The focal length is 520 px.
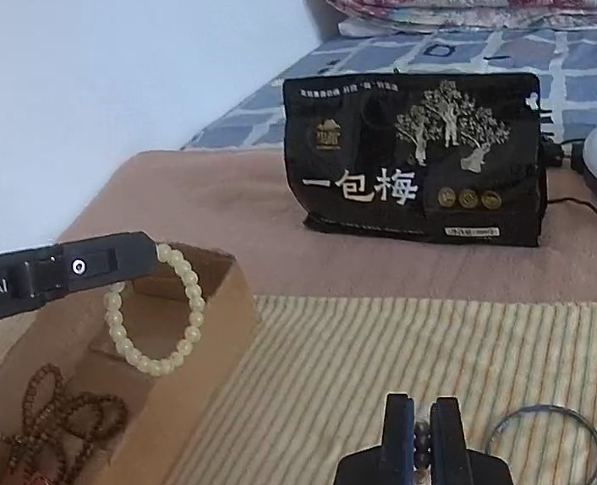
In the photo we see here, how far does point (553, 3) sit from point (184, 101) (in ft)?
2.51

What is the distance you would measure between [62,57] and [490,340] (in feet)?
2.21

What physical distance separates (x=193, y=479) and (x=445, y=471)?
0.28m

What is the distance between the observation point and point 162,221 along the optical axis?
63.1 centimetres

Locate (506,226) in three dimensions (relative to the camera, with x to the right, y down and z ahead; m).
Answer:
(0.171, -0.015, 0.406)

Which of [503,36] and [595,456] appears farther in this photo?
[503,36]

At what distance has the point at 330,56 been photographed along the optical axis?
1.12 m

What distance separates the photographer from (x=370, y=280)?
0.43 metres

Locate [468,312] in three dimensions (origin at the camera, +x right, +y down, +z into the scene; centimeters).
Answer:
(12.4, 5.1, 36.4)

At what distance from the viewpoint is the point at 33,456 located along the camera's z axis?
1.182 ft

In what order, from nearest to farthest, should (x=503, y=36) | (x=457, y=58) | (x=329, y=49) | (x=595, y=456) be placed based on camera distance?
(x=595, y=456) < (x=457, y=58) < (x=503, y=36) < (x=329, y=49)

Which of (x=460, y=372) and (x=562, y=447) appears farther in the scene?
(x=460, y=372)

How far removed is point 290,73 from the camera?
1.09 metres

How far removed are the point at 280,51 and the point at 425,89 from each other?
785 mm

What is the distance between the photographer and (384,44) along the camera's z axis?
107.5 cm

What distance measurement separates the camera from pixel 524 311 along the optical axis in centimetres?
34.8

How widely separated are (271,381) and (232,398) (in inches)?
1.28

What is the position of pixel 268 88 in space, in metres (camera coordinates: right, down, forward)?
(-0.069, -0.312, 1.031)

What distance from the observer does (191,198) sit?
2.147ft

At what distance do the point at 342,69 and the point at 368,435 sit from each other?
828 millimetres

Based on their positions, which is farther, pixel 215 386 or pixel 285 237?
pixel 285 237

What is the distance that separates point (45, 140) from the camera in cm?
66.5

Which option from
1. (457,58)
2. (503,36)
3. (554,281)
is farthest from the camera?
(503,36)
